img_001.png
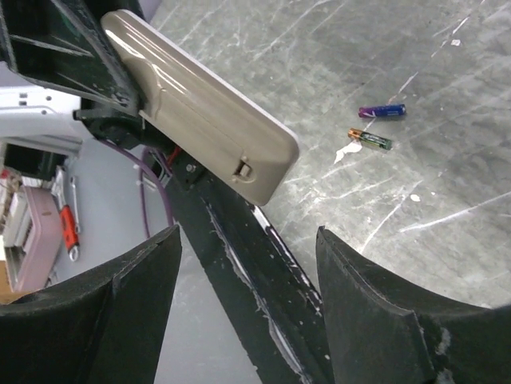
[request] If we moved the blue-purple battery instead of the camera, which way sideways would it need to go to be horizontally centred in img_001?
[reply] left
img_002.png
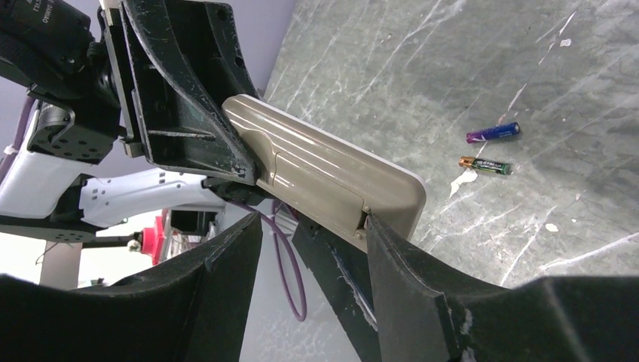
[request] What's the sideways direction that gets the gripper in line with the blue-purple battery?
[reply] right
